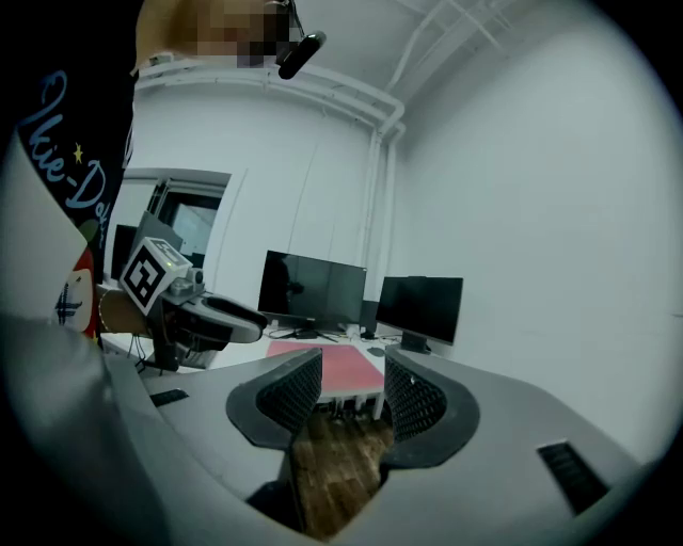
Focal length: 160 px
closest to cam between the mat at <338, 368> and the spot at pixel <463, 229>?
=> the mat at <338, 368>
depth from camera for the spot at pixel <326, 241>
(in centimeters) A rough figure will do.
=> 122 centimeters
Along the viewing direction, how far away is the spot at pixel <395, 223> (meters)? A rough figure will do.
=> 1.42 meters
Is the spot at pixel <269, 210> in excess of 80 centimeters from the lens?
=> yes
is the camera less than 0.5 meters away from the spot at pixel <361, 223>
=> no
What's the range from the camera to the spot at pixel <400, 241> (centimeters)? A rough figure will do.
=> 142 centimeters
